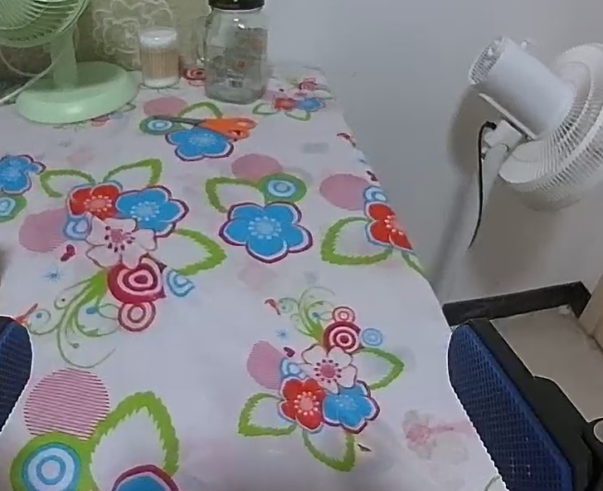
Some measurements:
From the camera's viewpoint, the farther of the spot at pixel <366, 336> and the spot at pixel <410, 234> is the spot at pixel <410, 234>.
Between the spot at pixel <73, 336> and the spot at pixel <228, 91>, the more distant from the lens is the spot at pixel <228, 91>.
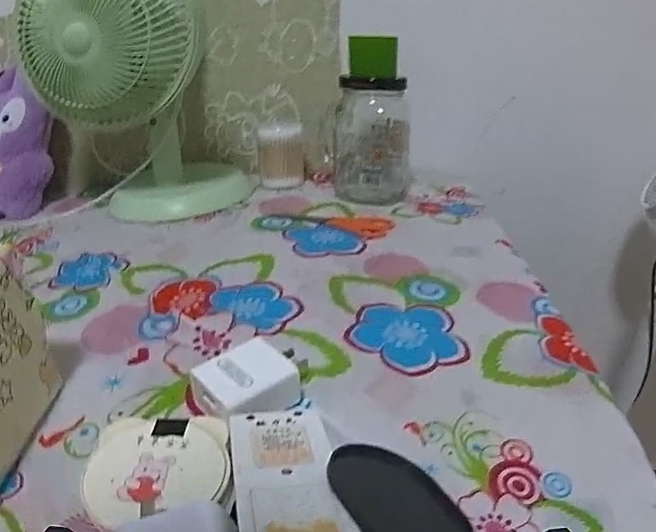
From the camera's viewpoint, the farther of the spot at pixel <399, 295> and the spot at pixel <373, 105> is the spot at pixel <373, 105>.
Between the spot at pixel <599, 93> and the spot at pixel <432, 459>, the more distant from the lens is the spot at pixel <599, 93>.
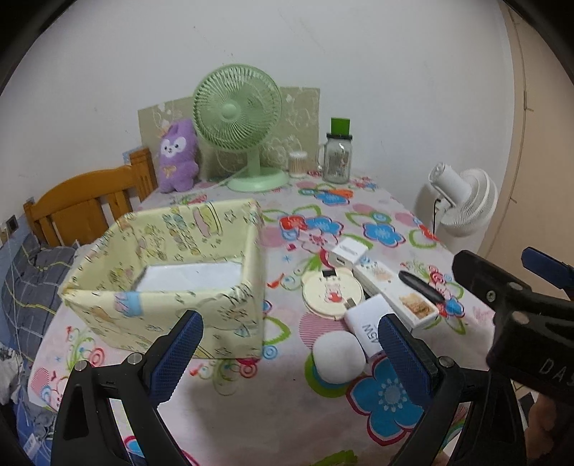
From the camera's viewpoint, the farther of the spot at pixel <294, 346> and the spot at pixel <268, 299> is the spot at pixel <268, 299>.
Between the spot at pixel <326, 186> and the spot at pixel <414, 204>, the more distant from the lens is the spot at pixel <414, 204>.
